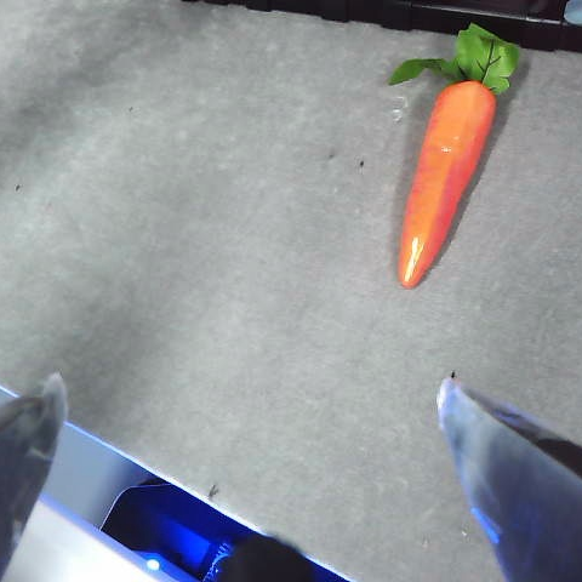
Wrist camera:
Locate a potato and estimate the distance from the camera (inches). This image doesn't seem to have a potato in it.
Determine if the carrot at (444, 182) is positioned left of the end effector. Write 1 for yes and 0 for no. 0
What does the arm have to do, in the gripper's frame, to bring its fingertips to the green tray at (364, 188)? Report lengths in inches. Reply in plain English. I'd need a view that shows the green tray, and this one doesn't.
